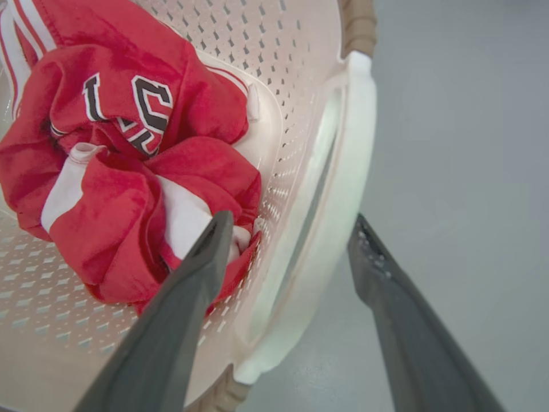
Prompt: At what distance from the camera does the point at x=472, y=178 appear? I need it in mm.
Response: 281 millimeters

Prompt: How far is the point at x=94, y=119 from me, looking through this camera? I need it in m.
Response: 0.178 meters

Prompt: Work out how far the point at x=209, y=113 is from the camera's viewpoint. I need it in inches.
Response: 8.8 inches

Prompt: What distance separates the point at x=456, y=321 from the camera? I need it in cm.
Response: 28.1 centimeters

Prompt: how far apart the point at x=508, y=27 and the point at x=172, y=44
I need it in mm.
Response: 337 millimeters

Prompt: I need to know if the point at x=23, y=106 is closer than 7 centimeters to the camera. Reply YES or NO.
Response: NO

